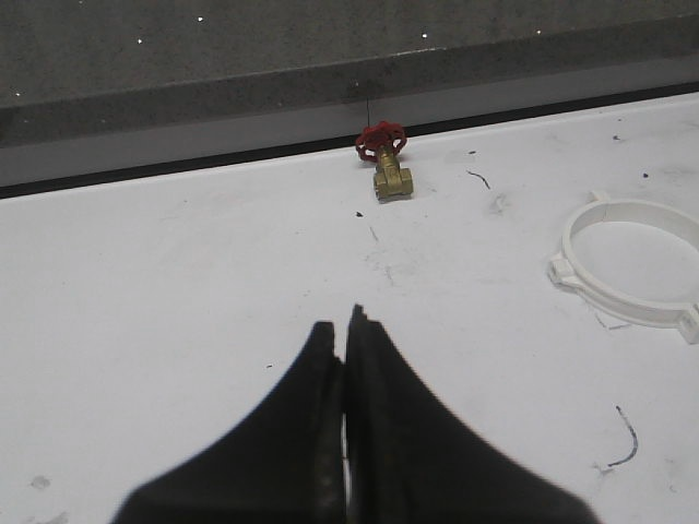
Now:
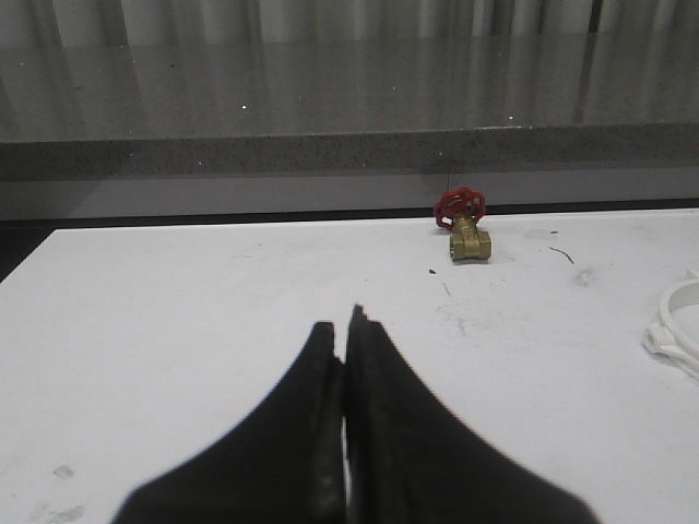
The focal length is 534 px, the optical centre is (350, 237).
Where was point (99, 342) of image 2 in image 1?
[42, 339]
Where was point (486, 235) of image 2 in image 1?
[407, 172]
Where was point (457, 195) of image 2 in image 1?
[377, 130]
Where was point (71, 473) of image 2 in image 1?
[47, 482]
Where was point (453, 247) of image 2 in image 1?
[377, 186]
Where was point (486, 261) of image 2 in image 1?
[409, 196]
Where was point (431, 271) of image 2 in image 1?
[359, 214]
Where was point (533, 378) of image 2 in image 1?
[453, 322]
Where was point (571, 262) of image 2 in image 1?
[487, 187]
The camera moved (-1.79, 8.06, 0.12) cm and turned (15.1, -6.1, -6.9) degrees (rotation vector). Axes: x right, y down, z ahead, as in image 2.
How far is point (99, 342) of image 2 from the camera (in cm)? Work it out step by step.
In image 1: (42, 339)
Lens distortion: small
With the camera's turn undone = (42, 339) rotated by (-15.1, 6.1, 6.9) degrees = (75, 448)
Disparity in y = 448 - 342 = 106 px
Pixels from centre = 448 - 237 = 211 px
Depth = (focal length * move down - pixels from centre * move ahead) / disparity = (534 * 8.06 - 211 * 0.12) / 106 = (4304.04 - 25.32) / 106 = 4278.72 / 106 = 40.4 cm
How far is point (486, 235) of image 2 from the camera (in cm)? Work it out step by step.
In image 1: (407, 172)
Lens distortion: small
With the camera's turn undone = (407, 172) rotated by (-15.1, 6.1, 6.9) degrees = (465, 325)
Disparity in y = 325 - 235 = 90 px
Pixels from centre = 325 - 237 = 88 px
Depth = (focal length * move down - pixels from centre * move ahead) / disparity = (534 * 8.06 - 88 * 0.12) / 90 = (4304.04 - 10.56) / 90 = 4293.48 / 90 = 47.7 cm
